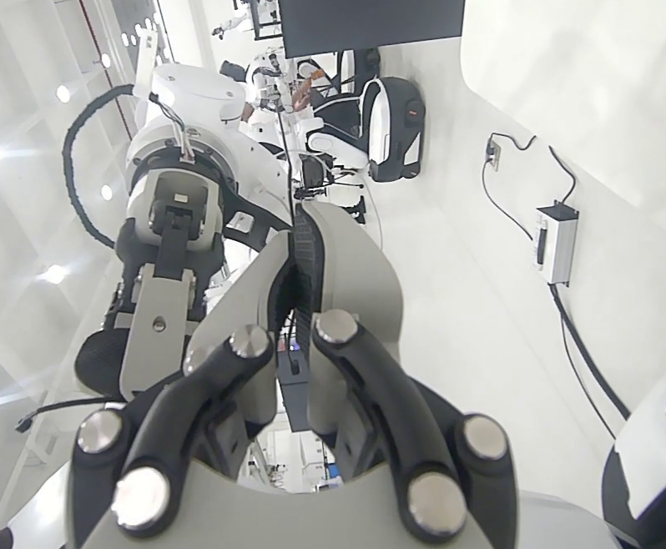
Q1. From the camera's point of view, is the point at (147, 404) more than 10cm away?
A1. No

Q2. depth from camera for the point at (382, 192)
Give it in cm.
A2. 395.8cm from the camera.

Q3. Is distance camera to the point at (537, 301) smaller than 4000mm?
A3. Yes

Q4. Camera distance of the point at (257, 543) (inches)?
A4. I'd estimate 2.3in.

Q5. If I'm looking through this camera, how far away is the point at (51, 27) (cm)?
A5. 480.6cm from the camera.

